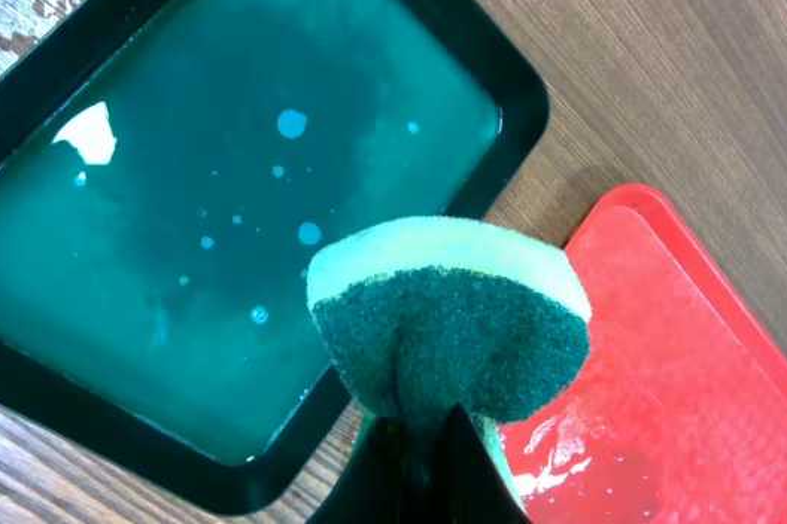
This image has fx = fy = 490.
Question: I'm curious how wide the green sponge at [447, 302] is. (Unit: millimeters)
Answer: roughly 43 mm

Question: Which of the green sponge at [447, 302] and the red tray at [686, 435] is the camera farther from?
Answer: the red tray

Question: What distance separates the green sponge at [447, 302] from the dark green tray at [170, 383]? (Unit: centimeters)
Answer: roughly 20.8 cm

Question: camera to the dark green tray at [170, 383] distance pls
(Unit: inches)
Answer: roughly 9.1 in

